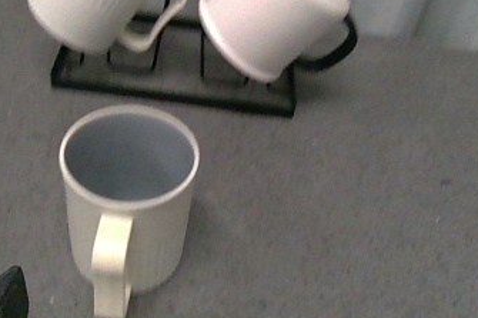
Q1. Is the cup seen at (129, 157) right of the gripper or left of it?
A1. From what I can see, left.

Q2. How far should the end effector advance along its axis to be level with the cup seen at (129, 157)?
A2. 10.2 inches from the fingertips.

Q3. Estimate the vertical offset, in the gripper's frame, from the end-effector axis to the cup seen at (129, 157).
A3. Move 5.0 inches down.

